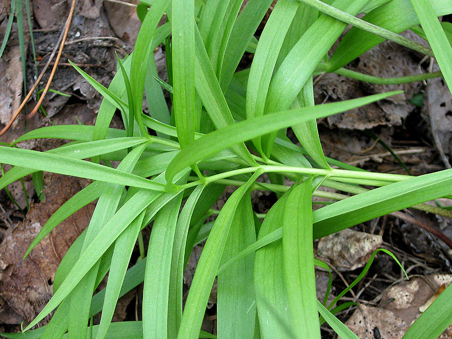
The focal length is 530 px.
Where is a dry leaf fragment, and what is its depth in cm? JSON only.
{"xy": [42, 259], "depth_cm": 17.1}
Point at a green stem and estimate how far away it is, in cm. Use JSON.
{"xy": [384, 79], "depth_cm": 17.2}
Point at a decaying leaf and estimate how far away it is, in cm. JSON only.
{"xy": [406, 313], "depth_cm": 16.5}
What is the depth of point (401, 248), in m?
0.179
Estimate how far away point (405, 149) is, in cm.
19.3
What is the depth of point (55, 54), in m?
0.185
